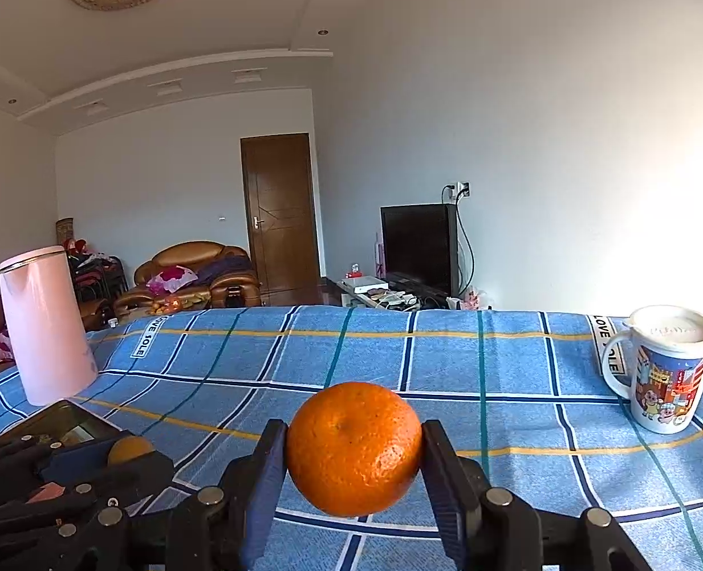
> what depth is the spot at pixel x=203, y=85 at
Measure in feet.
11.2 ft
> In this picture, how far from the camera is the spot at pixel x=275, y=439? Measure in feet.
0.3 ft
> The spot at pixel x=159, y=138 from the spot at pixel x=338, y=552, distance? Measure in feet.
15.3 ft
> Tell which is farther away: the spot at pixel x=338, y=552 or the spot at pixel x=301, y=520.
the spot at pixel x=301, y=520
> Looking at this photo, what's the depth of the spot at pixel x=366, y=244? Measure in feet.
10.0 ft
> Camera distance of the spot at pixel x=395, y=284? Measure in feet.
7.0 ft
